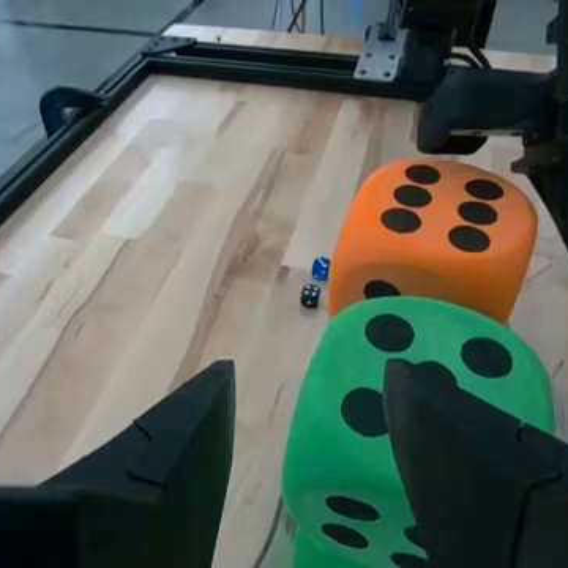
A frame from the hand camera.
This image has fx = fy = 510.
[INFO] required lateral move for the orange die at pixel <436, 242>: right
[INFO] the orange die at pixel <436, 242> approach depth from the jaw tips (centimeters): 10.7
